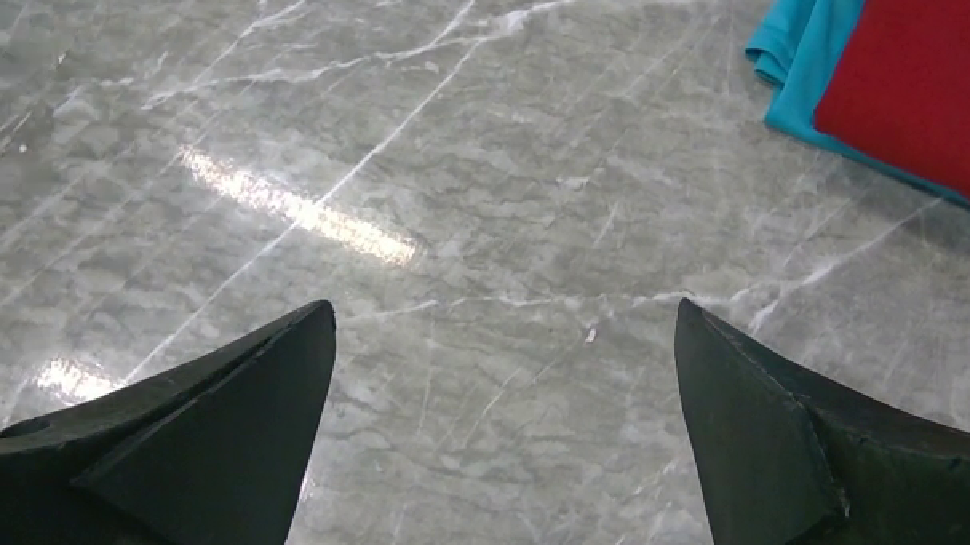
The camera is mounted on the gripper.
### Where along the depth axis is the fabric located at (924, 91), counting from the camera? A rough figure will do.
The camera is 11 inches from the fabric located at (924, 91).

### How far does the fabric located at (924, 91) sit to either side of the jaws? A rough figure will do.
For the fabric located at (924, 91): 8 inches right.

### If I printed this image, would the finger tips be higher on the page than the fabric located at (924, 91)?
No.

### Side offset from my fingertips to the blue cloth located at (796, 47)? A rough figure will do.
From here, 6 inches right.

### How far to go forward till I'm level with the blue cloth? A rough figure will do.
9 inches ahead.

